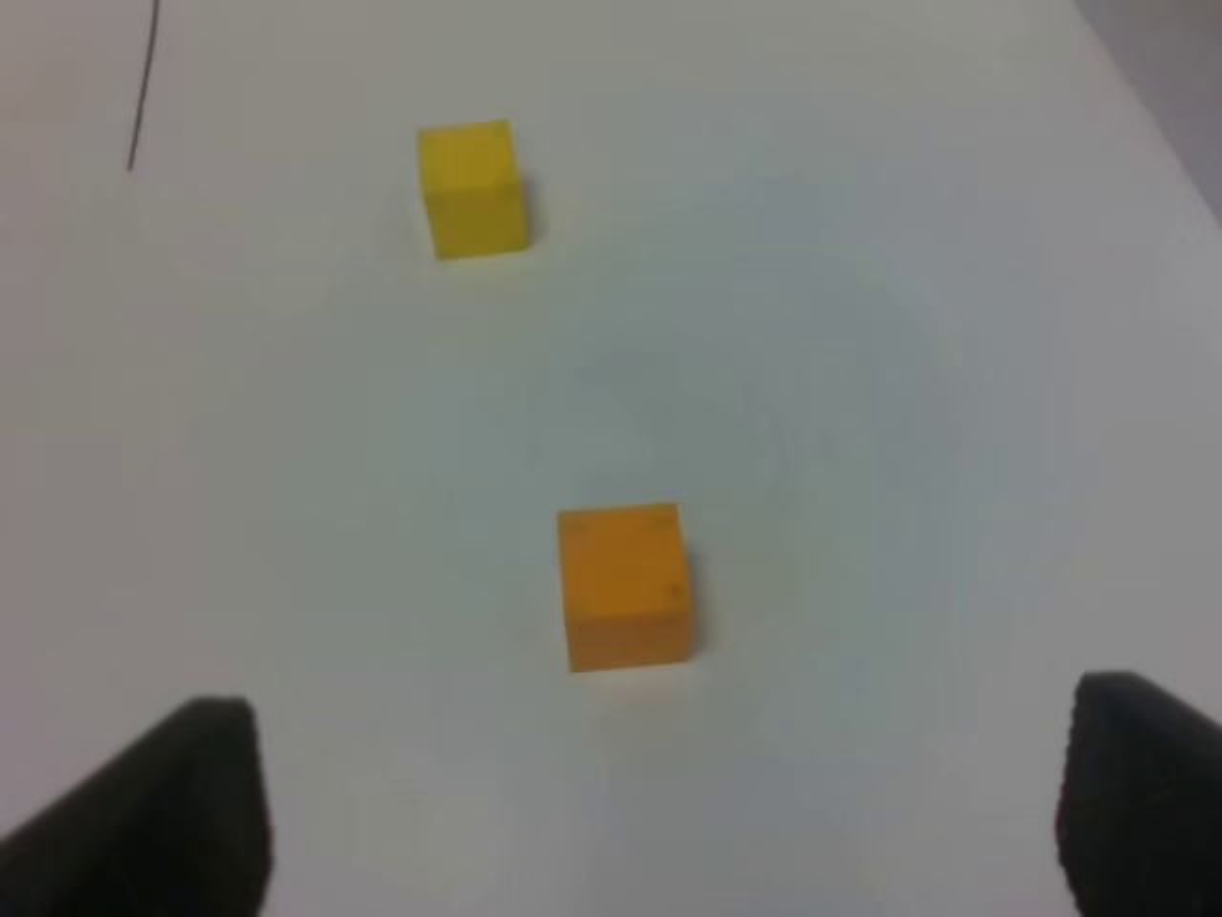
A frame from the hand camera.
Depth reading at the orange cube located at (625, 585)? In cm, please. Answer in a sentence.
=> The orange cube located at (625, 585) has a depth from the camera of 35.9 cm.
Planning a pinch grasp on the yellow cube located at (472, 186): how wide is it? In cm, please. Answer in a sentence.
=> In reality, the yellow cube located at (472, 186) is 3.9 cm wide.
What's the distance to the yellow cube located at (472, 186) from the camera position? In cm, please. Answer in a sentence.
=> Measured from the camera, the yellow cube located at (472, 186) is 46.8 cm away.
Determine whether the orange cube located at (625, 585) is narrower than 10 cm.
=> yep
